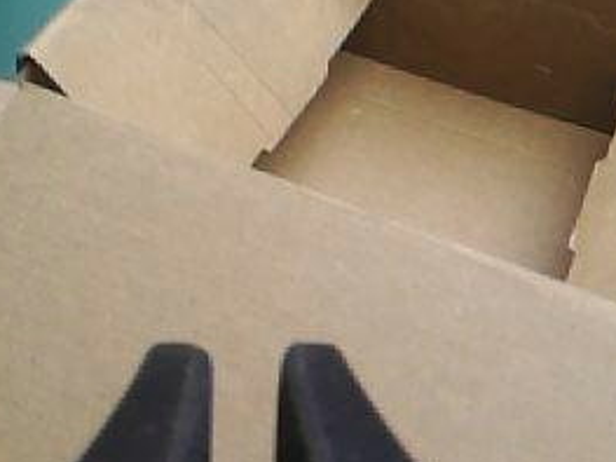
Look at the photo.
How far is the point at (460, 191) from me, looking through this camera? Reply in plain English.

The distance between the lens and the point at (460, 191) is 0.528 m.

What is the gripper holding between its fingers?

The gripper is not holding anything between its fingers.

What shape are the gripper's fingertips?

Tapered with blunt, rounded ends

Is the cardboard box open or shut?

The cardboard box is open.

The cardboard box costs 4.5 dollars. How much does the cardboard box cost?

The cardboard box costs 4.5 dollars.

